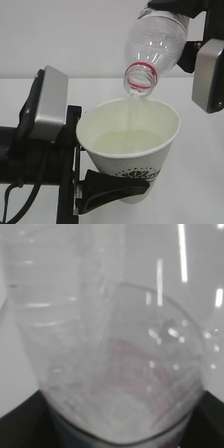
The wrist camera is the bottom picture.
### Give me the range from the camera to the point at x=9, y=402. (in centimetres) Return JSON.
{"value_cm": 42.2}

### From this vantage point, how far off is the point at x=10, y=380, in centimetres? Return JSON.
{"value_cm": 43.0}

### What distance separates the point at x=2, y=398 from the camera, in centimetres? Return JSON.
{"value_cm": 42.5}

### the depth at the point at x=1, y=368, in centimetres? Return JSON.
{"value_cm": 43.3}

